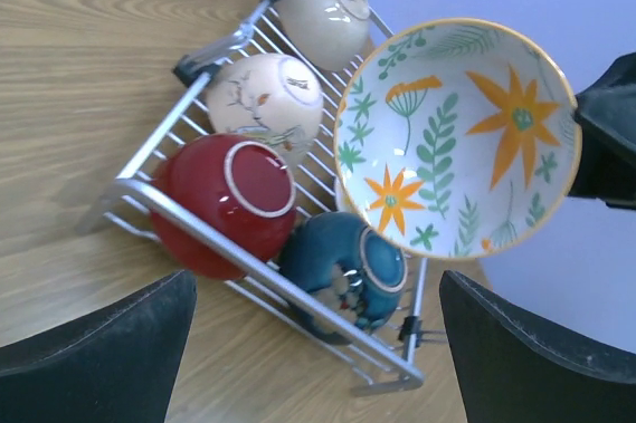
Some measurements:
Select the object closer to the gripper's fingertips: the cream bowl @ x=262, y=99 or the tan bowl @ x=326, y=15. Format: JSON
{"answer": "cream bowl"}
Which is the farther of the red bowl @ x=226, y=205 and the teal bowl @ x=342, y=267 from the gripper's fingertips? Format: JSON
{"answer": "teal bowl"}
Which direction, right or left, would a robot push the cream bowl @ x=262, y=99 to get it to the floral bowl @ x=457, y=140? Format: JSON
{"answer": "right"}
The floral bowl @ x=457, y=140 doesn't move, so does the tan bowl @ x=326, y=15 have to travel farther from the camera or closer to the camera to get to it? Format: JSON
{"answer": "closer"}
